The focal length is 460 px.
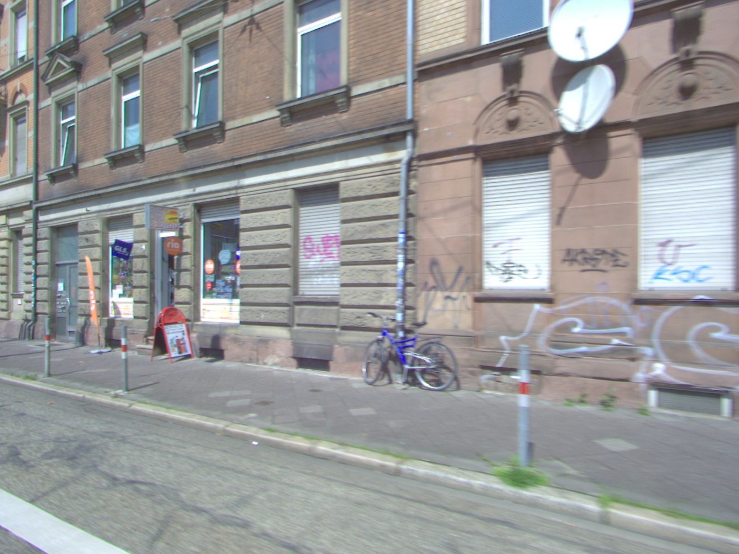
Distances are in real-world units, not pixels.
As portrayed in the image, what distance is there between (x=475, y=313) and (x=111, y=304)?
34.0 ft

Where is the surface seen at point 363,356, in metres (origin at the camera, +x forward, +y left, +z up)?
(7.70, 0.10, -1.30)

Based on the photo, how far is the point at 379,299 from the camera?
7593 millimetres

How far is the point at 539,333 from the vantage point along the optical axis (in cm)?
630

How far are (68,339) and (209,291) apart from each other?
244 inches

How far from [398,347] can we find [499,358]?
59.6 inches

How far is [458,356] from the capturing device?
678cm

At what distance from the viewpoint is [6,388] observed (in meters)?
7.68

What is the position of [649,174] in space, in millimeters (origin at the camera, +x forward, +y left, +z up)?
(5834, -3626, 1276)

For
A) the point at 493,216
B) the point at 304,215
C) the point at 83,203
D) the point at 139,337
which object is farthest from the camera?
the point at 83,203

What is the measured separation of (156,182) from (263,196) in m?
3.50

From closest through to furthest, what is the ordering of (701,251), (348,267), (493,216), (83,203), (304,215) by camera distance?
(701,251)
(493,216)
(348,267)
(304,215)
(83,203)

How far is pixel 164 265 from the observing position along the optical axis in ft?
38.0

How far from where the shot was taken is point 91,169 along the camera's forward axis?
42.0ft

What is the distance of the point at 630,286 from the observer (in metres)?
5.68

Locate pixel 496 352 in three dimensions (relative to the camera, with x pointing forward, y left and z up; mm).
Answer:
(6500, -1830, -1048)

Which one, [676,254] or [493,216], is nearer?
[676,254]

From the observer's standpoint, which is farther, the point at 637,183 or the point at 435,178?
the point at 435,178

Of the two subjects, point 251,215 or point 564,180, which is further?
point 251,215

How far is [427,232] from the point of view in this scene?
7.23 metres

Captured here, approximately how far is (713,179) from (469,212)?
303 centimetres

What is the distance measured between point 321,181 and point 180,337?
4.62m

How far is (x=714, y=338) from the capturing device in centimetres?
523
